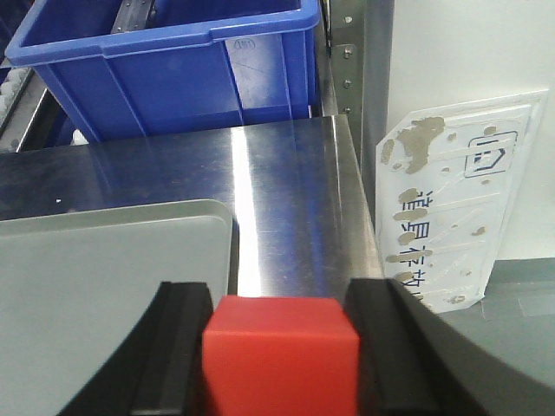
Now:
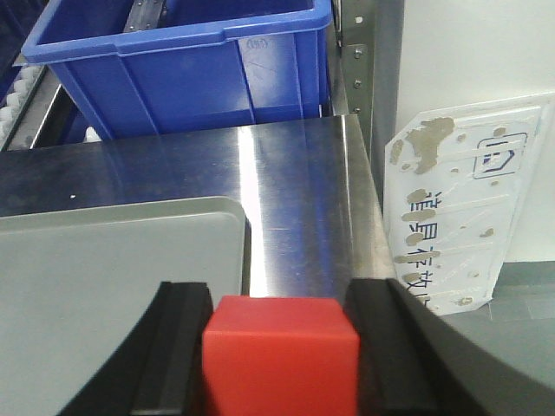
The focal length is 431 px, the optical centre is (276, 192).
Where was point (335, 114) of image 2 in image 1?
[324, 115]
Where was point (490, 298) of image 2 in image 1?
[482, 296]
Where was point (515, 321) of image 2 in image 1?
[508, 318]
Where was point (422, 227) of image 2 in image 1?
[414, 226]
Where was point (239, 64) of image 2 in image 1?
[227, 65]
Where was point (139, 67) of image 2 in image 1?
[125, 68]
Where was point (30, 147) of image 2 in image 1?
[16, 151]
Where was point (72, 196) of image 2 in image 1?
[58, 200]
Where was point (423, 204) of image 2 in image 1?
[415, 203]
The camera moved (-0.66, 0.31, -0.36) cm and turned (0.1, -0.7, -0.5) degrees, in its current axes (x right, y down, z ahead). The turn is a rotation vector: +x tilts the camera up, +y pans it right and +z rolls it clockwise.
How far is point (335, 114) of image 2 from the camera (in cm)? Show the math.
Match in image 1: (324, 115)
Lens distortion: small
Corrected for the turn = (324, 115) rotated by (-0.1, 0.7, 0.5) degrees = (330, 116)
Shift in x = 330 - 335 = -5 px, too small to triangulate
Estimated depth: about 57.4 cm
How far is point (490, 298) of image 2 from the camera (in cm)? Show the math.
Match in image 1: (482, 296)
Lens distortion: small
Corrected for the turn = (482, 296) rotated by (-0.1, 0.7, 0.5) degrees = (488, 299)
Shift in x = 488 - 490 = -2 px, too small to triangulate
Estimated depth: about 117.0 cm
